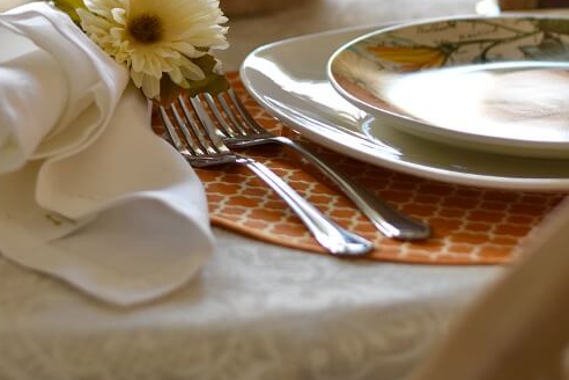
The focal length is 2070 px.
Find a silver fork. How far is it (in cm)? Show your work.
Position in the image: (250, 134)
Opposite edges: (194, 97), (426, 236)
Size in the image = sqrt((426 - 194)^2 + (236 - 97)^2) = 270 px
Real size: about 14.6 cm
Distance from the camera = focal length * real size / size in the image = 2070 * 14.6 / 270 = 111.9 cm
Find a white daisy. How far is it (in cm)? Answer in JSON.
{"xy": [153, 19], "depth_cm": 109.5}
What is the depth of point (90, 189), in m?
1.031
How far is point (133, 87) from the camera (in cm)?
109.8
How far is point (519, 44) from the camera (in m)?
1.197
